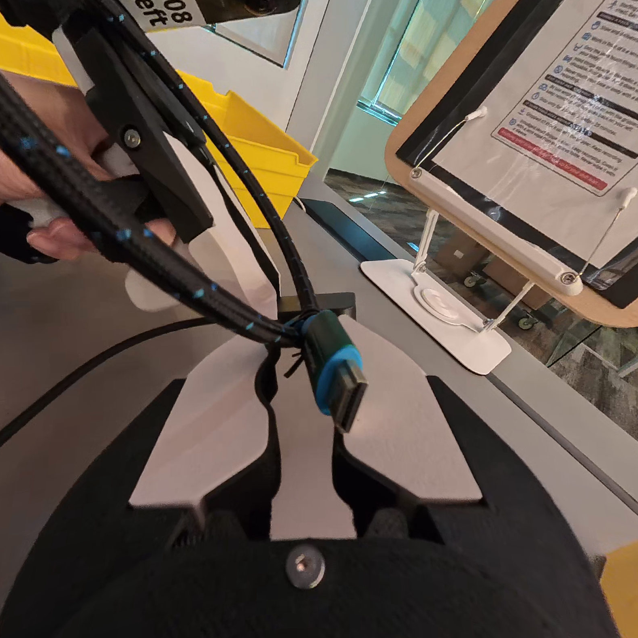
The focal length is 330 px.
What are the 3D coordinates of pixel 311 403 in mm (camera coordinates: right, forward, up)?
(-6, 250, -66)

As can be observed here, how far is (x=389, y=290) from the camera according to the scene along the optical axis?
46.1 cm

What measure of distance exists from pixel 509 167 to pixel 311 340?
36.7 centimetres

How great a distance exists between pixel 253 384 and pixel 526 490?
0.067m

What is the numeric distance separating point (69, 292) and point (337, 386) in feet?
0.782

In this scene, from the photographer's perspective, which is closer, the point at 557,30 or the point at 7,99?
the point at 7,99

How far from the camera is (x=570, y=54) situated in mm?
342

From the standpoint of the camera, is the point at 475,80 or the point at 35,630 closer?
the point at 35,630

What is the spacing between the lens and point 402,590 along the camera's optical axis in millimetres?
45

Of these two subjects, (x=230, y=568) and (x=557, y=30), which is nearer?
(x=230, y=568)

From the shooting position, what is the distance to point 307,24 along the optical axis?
290.5cm

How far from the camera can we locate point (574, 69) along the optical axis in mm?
339

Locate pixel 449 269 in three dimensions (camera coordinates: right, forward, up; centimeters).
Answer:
(126.7, 326.2, 47.2)

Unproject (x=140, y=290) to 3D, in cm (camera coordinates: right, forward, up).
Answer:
(-8.1, 14.6, 1.2)

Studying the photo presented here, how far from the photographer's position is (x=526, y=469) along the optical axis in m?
0.069

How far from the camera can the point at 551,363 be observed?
2547 millimetres

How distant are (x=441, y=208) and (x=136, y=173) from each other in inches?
12.85

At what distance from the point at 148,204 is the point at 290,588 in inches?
5.42

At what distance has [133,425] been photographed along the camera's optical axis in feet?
0.251

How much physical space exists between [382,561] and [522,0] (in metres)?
0.528

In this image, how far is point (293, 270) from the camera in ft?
0.479
